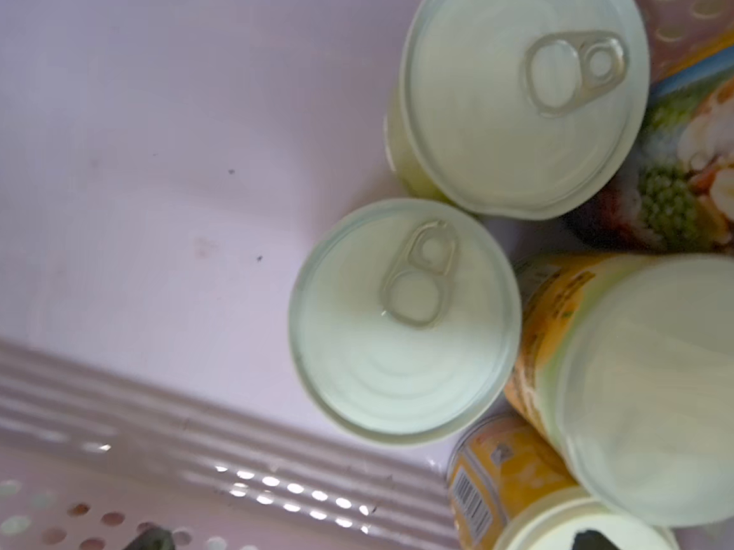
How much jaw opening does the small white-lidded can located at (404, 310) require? Maybe 7.4 cm.
